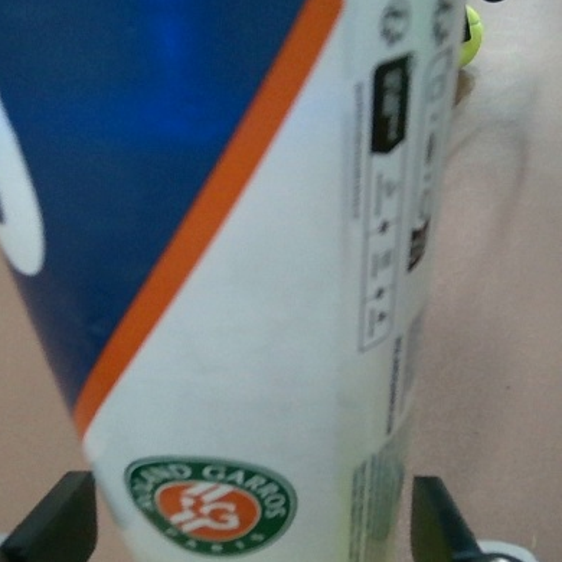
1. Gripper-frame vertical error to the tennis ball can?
In the gripper frame, the tennis ball can's up/down displacement from the approach line is 0.091 metres up.
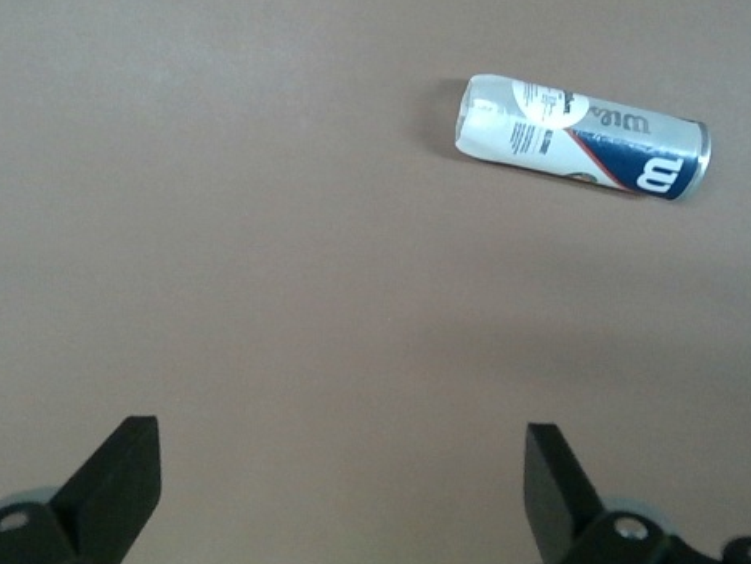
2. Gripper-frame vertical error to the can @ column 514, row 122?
In the gripper frame, the can's up/down displacement from the approach line is 0.114 metres up.
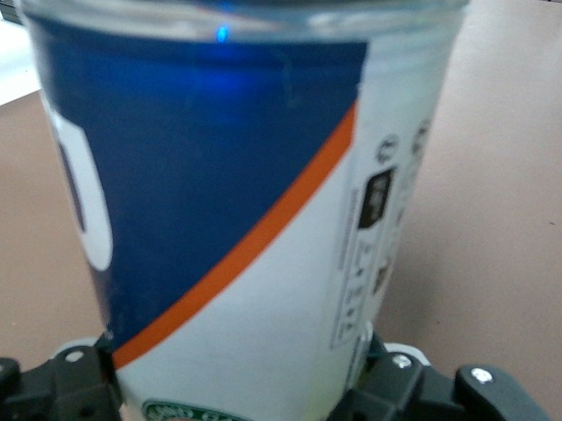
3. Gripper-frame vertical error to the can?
In the gripper frame, the can's up/down displacement from the approach line is 0.086 metres up.
